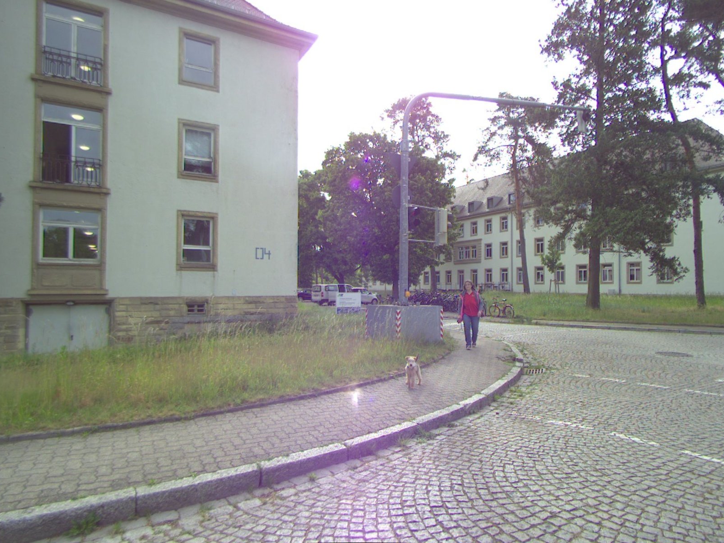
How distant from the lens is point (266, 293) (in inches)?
747

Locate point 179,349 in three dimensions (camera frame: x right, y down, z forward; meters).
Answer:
(-3.36, 1.38, 8.20)

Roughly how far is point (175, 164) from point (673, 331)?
18567 mm

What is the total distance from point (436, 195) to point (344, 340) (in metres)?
25.2

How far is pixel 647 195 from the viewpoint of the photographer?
2184 centimetres

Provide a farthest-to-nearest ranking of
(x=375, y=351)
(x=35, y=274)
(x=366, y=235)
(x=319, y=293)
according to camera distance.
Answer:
(x=319, y=293), (x=366, y=235), (x=35, y=274), (x=375, y=351)

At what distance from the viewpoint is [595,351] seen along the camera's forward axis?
414 inches

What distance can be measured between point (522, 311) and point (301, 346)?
49.6 feet

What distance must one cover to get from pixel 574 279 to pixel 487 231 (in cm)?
1536

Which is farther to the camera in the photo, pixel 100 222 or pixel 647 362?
pixel 100 222

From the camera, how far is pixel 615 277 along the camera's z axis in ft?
156

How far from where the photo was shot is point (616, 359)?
9.55m

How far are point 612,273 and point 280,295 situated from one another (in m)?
41.9

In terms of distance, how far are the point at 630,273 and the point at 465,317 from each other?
1705 inches

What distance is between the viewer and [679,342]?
11640 mm

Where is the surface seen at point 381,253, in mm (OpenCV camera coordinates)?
(1667, -1469, 37423)

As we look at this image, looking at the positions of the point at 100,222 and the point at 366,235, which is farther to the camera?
the point at 366,235

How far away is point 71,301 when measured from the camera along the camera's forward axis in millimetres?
15825

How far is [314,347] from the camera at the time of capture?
867 cm

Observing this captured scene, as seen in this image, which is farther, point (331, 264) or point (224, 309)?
point (331, 264)

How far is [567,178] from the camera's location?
21223mm

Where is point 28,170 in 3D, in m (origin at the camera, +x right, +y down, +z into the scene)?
(-11.19, -3.26, 15.06)

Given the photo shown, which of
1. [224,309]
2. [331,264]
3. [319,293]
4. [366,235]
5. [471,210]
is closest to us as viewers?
[224,309]
